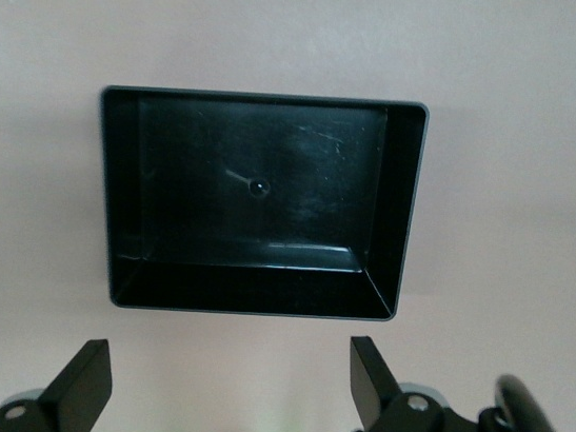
Input: What left-right and up-down translation of the end effector aligns it with the box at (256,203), leaving depth alone?
Output: Right 1.3 centimeters; up 0.7 centimeters
Input: How far must you still advance to be level with the box?
Output: About 36.7 centimeters
